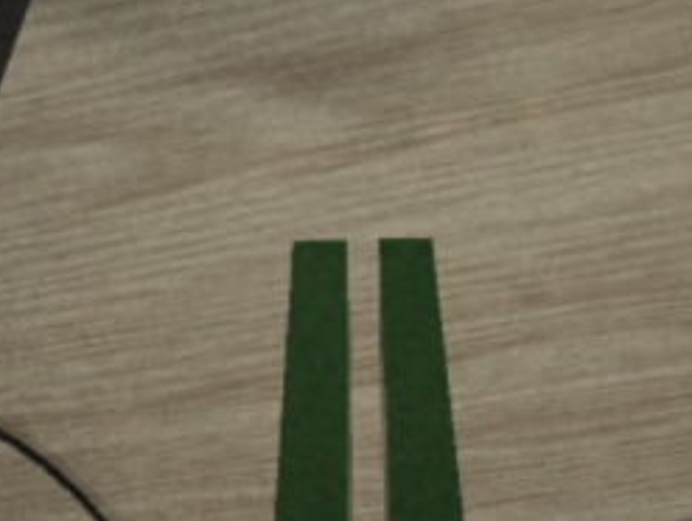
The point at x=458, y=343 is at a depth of 31.3 cm.
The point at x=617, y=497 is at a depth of 39.5 cm.
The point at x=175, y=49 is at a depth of 22.4 cm.
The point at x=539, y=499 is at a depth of 39.6 cm.
